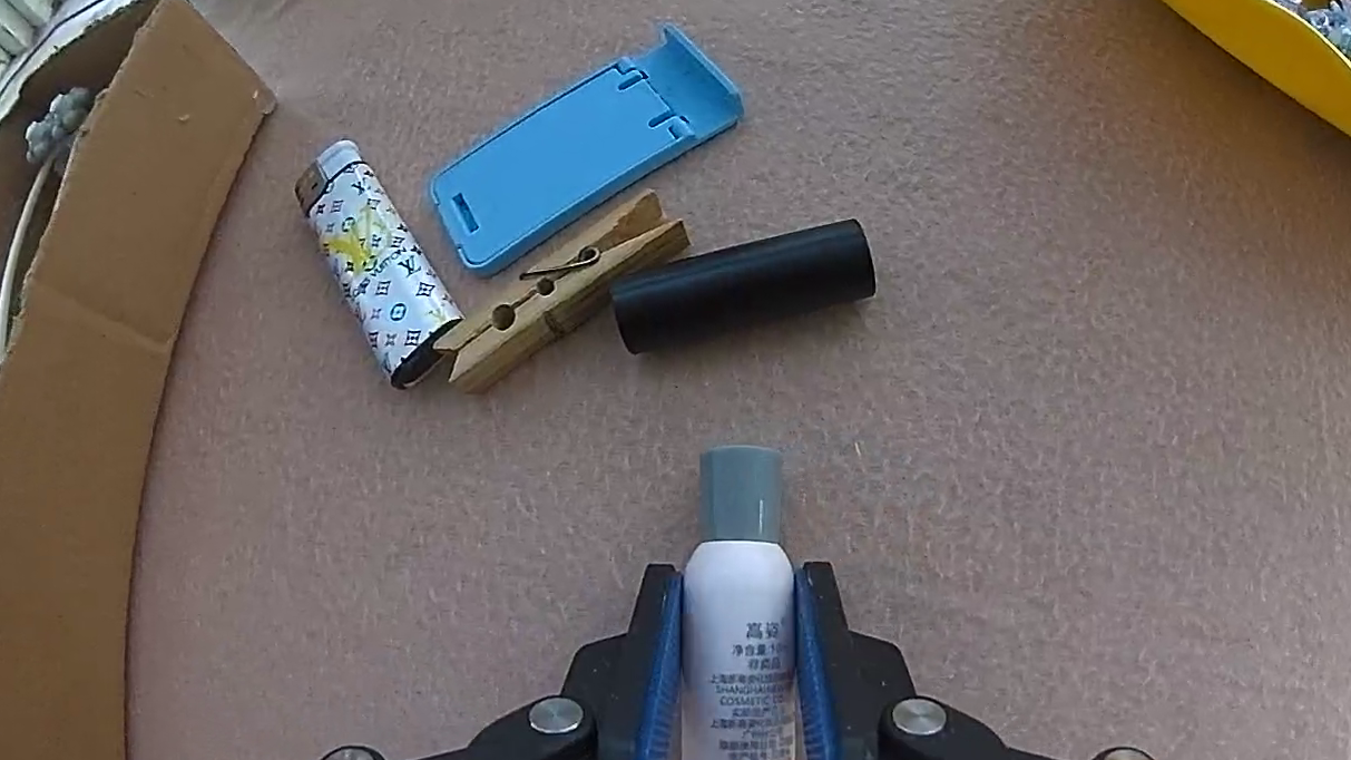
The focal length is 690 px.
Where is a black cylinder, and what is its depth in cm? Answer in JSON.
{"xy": [791, 274], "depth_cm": 13.1}
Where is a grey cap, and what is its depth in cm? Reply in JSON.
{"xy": [742, 480], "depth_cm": 12.3}
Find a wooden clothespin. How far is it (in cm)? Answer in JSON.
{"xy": [568, 280], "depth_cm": 13.9}
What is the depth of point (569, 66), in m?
0.17
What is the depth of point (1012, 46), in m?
0.16
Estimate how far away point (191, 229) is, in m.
0.16
